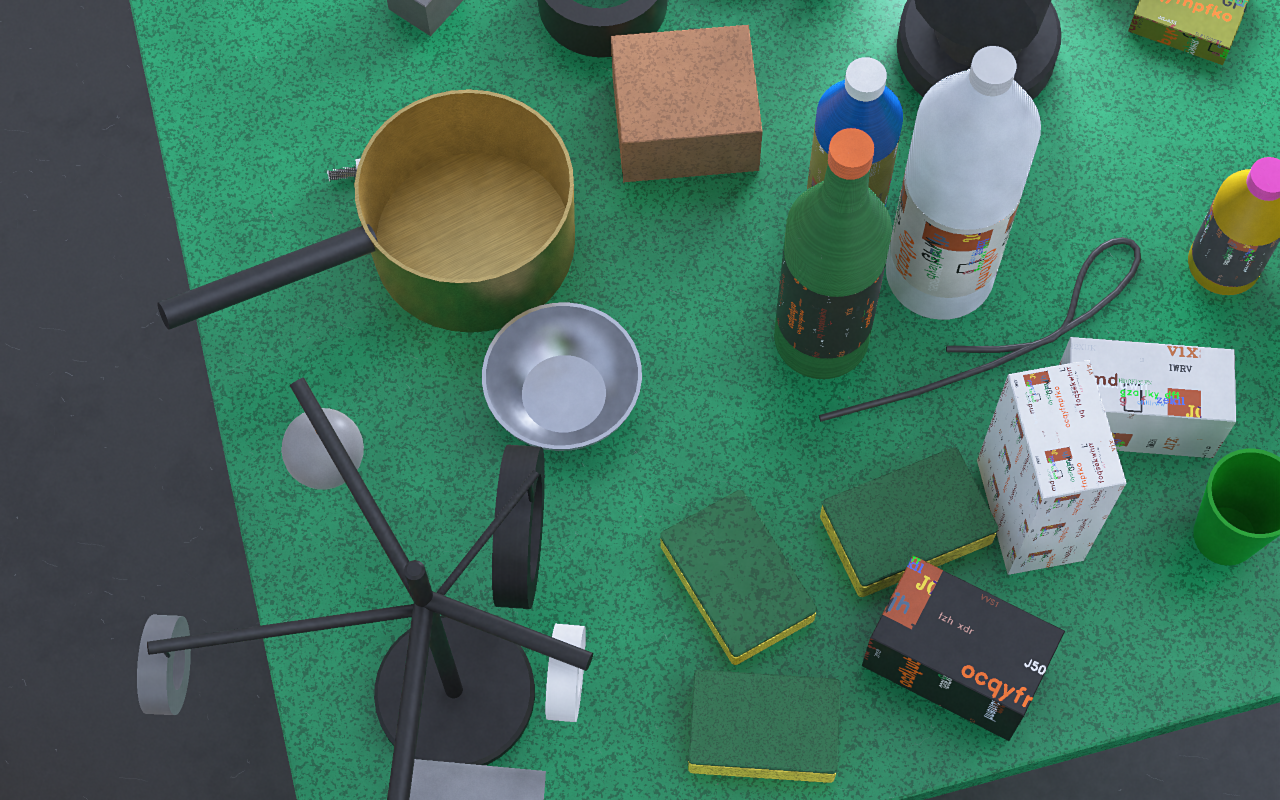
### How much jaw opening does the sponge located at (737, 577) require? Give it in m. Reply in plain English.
For the sponge located at (737, 577), the width is 0.08 meters.

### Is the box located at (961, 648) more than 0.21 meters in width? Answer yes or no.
No

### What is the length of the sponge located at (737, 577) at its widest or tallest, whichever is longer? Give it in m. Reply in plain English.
The estimate for the length of the sponge located at (737, 577) is 0.12 meters.

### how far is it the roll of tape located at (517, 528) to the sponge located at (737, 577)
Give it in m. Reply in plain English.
The sponge located at (737, 577) lies at a distance from the roll of tape located at (517, 528) of about 0.23 meters.

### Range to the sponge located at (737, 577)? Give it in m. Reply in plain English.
Along the camera's viewing axis, the sponge located at (737, 577) is 1.63 meters out.

